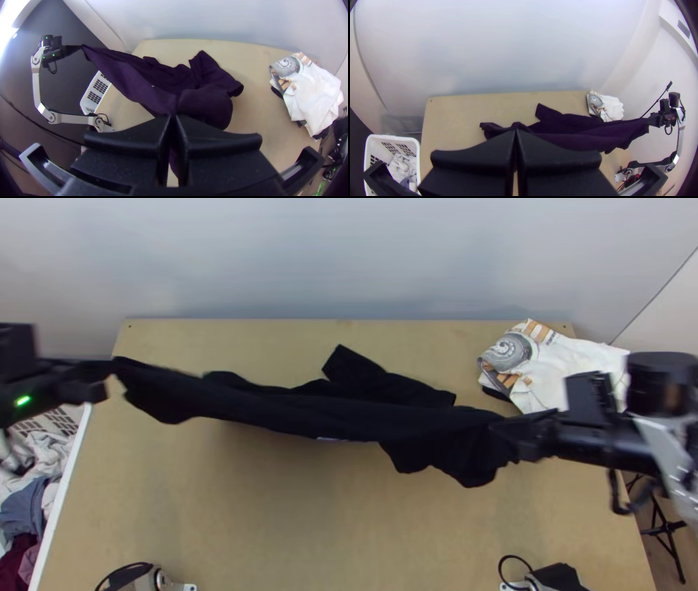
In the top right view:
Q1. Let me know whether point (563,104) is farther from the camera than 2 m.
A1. No

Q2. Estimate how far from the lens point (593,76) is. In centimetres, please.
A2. Approximately 84.6 cm

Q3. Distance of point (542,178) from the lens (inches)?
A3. Approximately 1.6 in

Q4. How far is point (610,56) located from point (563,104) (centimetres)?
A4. Approximately 58.9 cm

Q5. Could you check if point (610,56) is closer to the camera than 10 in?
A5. No

